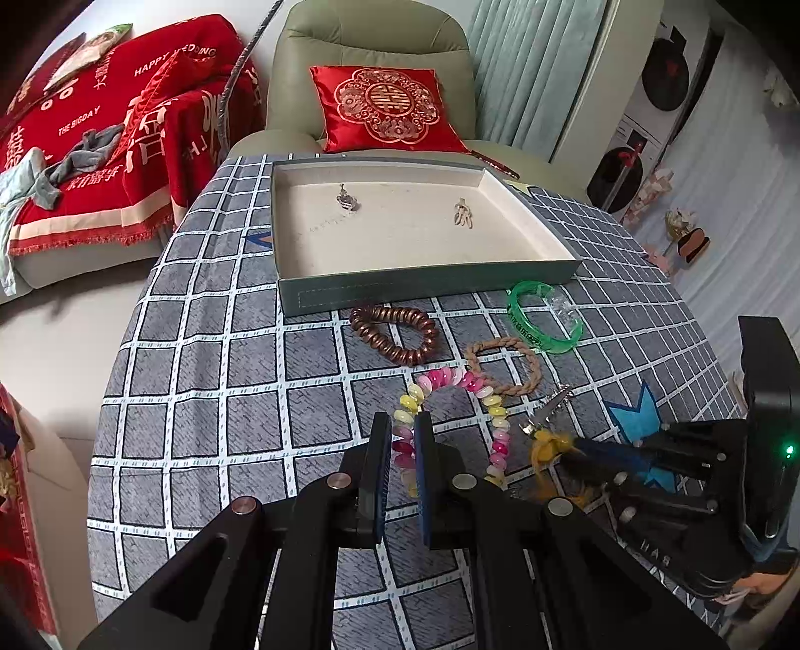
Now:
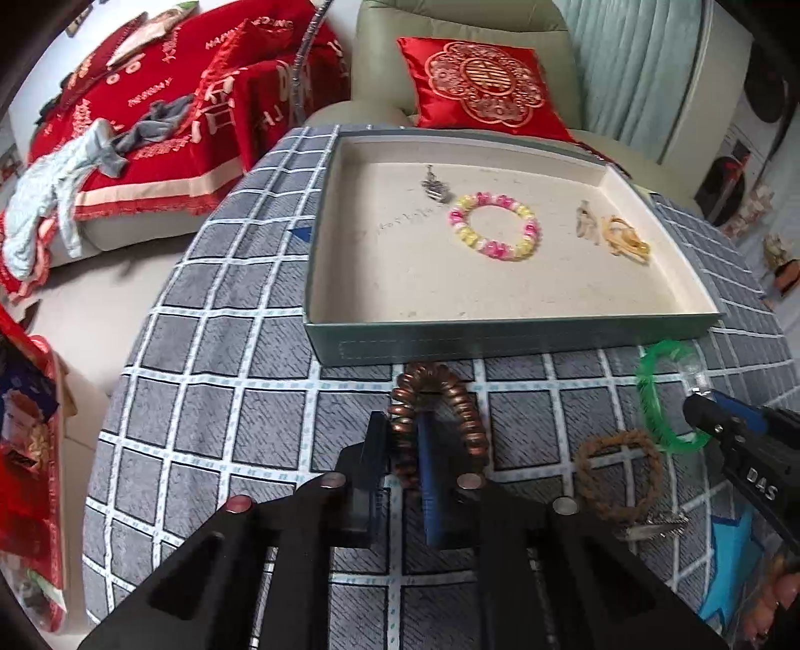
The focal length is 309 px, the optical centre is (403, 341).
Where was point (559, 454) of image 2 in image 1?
[453, 354]
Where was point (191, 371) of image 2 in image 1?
[184, 337]
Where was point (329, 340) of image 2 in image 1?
[292, 292]
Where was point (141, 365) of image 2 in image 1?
[139, 339]
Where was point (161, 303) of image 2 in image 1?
[149, 294]
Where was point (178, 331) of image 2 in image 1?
[168, 311]
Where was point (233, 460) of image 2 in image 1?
[228, 387]
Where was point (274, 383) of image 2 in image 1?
[252, 333]
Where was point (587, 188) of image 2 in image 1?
[466, 189]
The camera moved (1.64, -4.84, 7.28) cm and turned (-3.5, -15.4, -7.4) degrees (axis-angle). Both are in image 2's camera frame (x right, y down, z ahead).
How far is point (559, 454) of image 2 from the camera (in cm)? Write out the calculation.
In image 1: (453, 354)
Lens distortion: too large to triangulate
Depth ≈ 12.4 cm
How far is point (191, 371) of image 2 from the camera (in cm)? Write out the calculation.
In image 1: (184, 337)
Lens distortion: too large to triangulate
Depth ≈ 13.9 cm
